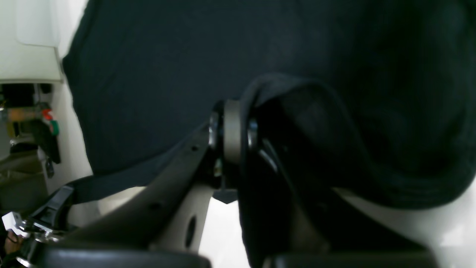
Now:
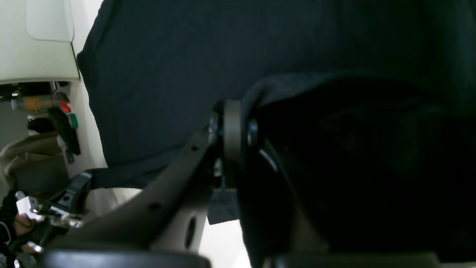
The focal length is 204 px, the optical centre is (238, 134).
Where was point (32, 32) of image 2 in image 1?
[19, 37]
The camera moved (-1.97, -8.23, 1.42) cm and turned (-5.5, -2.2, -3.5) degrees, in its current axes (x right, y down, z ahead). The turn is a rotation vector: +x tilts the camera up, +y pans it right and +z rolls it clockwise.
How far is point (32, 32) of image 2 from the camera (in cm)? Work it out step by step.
In image 1: (19, 37)
Lens distortion: too large to triangulate
Depth ≈ 48.7 cm
